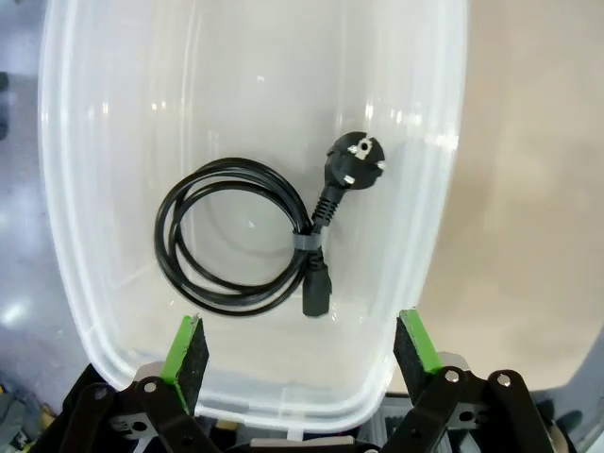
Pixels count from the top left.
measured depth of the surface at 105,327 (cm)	21.5
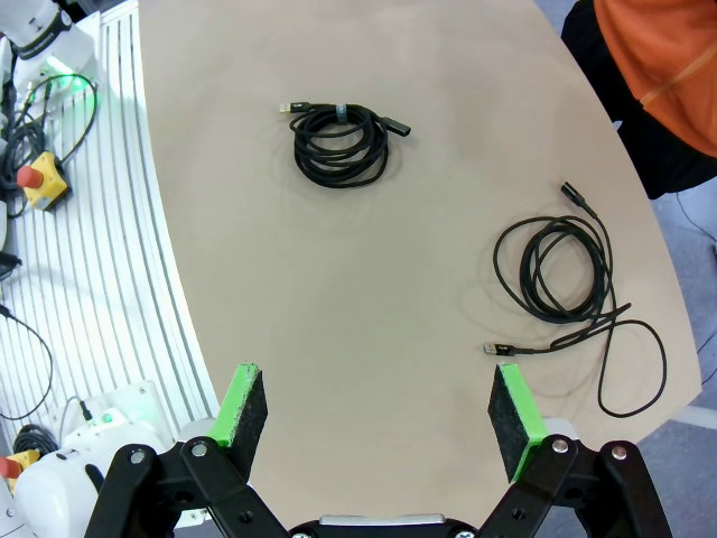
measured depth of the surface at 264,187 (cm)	45.0
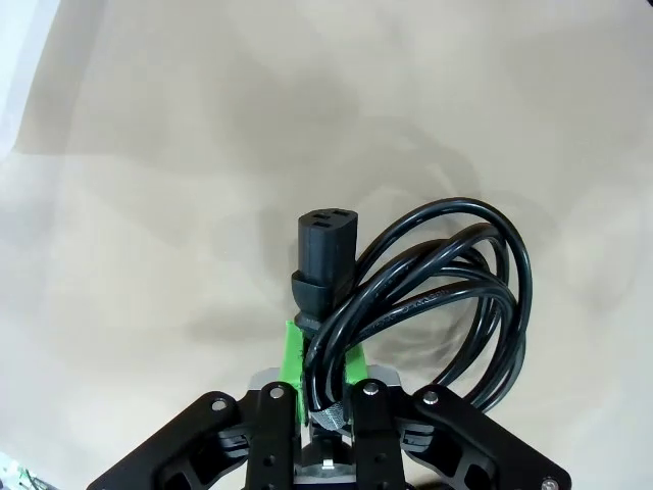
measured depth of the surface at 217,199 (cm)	15.4
